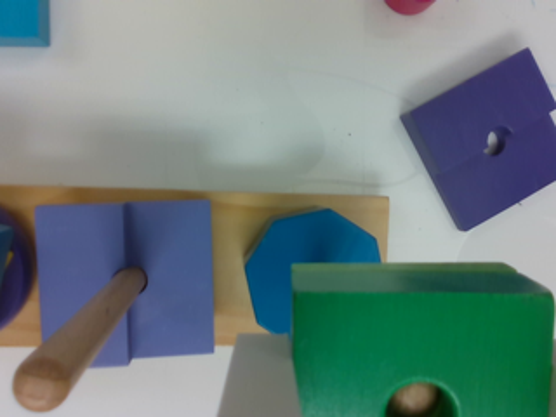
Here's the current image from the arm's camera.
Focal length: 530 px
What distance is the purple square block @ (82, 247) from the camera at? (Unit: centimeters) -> 24.9 cm.
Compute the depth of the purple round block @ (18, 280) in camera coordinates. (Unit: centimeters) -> 26.9 cm.
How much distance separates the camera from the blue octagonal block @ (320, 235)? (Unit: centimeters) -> 26.9 cm.
